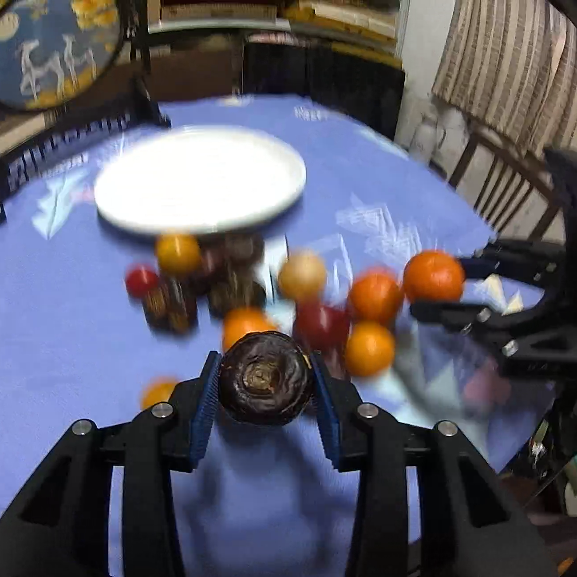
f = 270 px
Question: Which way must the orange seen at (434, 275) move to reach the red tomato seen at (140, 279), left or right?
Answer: left

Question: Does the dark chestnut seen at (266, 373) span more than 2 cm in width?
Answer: yes

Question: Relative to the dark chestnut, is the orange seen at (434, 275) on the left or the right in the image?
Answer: right

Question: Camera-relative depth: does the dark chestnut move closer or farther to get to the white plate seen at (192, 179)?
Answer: farther

